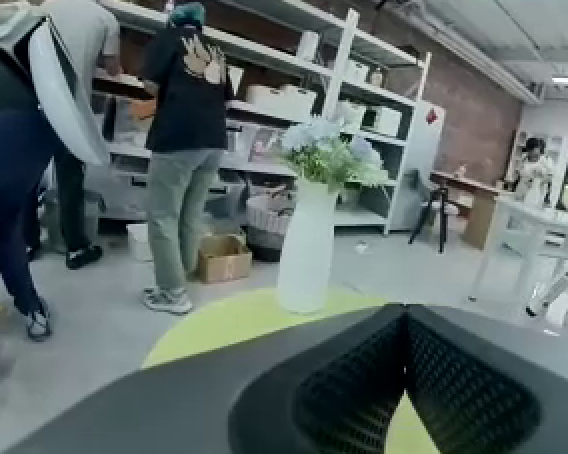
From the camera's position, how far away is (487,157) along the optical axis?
4.033m

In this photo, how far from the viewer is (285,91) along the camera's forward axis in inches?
84.16

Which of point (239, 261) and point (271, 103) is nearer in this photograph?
point (239, 261)

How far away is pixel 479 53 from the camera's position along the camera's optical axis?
275.9cm

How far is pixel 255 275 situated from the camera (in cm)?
195.0

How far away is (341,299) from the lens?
1.891 ft

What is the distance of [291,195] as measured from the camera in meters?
2.199

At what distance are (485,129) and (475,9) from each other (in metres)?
2.063

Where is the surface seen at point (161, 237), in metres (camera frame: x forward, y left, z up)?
(1.438, 0.554, -0.054)

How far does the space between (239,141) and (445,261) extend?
6.544 feet

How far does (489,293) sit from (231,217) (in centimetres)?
198.1

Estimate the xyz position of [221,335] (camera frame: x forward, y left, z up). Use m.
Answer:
(0.458, 0.094, -0.154)

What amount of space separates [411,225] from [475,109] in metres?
2.290

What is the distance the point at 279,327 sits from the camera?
0.492m

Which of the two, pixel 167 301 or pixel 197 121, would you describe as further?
pixel 167 301

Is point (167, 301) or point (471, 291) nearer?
point (167, 301)

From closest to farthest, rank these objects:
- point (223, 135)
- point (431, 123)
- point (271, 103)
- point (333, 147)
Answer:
point (333, 147), point (223, 135), point (271, 103), point (431, 123)

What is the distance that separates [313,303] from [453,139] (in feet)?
13.224

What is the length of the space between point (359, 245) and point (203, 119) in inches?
68.11

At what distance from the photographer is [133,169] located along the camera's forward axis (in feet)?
6.179

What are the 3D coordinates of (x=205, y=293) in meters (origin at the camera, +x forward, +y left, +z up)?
(1.703, 0.422, -0.348)

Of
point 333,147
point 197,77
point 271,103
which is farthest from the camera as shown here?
point 271,103

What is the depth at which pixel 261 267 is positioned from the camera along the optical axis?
2.063 m
